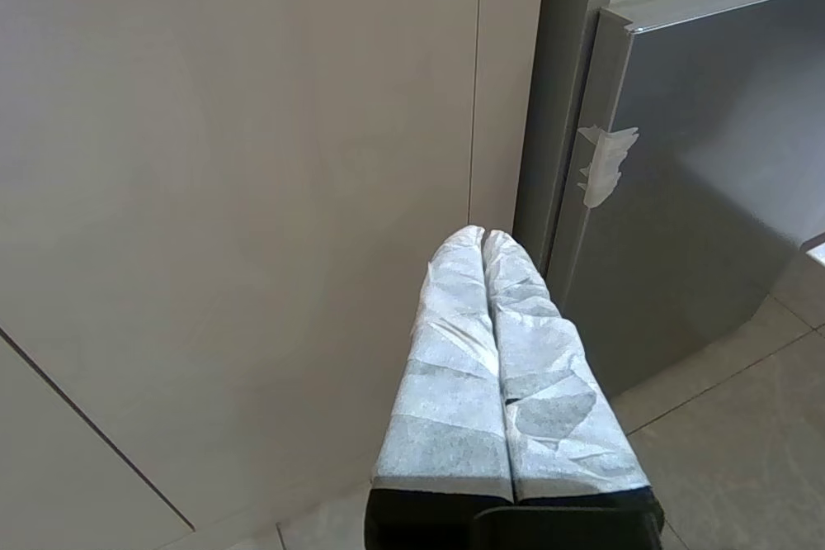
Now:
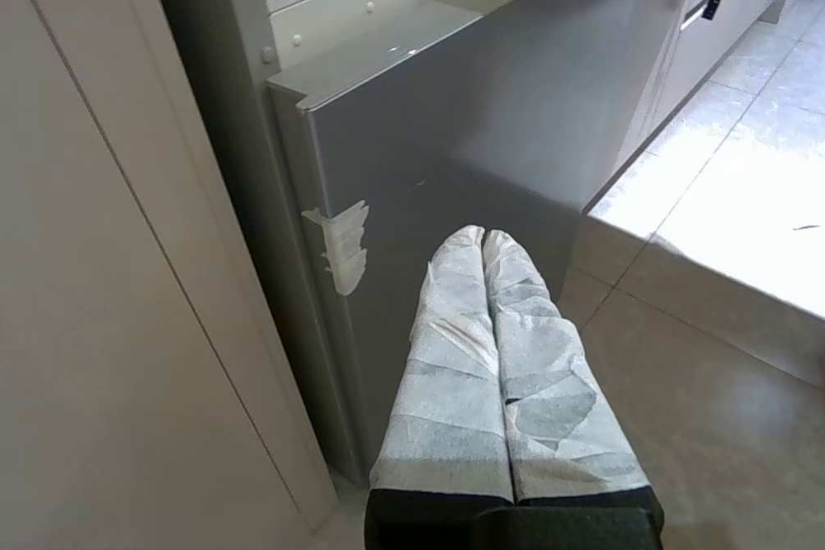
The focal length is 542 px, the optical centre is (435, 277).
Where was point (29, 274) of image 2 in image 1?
[399, 109]
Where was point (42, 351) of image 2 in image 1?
[381, 170]
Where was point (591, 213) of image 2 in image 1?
[810, 252]
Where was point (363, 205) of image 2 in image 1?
[635, 131]
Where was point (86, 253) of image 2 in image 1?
[433, 107]
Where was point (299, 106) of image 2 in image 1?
[626, 28]
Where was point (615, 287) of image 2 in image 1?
[816, 331]
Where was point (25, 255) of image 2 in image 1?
[404, 94]
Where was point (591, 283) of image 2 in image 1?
[790, 319]
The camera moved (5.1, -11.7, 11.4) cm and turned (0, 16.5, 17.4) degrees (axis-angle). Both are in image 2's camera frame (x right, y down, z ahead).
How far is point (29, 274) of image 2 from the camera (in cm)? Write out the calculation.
Match in image 1: (399, 109)
Lens distortion: small
Without the rotation = (399, 109) rotated by (0, -16.5, -17.4) degrees = (183, 141)
Parallax in x = 183 - 29 = 154 px
Pixels from centre = 183 - 435 = -252 px
Depth = (focal length * move right - pixels from centre * move ahead) / parallax = (542 * 5.1 - (-252) * 11.4) / 154 = (2764.2 - (-2872.8)) / 154 = 5637 / 154 = 36.6 cm
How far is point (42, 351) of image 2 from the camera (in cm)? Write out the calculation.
Match in image 1: (381, 170)
Lens distortion: small
Without the rotation = (381, 170) rotated by (0, -16.5, -17.4) degrees = (183, 209)
Parallax in y = 209 - 351 = -142 px
Pixels from centre = 209 - 277 = -68 px
Depth = (focal length * move down - pixels from centre * move ahead) / parallax = (542 * (-11.7) - (-68) * 11.4) / (-142) = (-6341.4 - (-775.2)) / (-142) = -5566.2 / (-142) = 39.2 cm
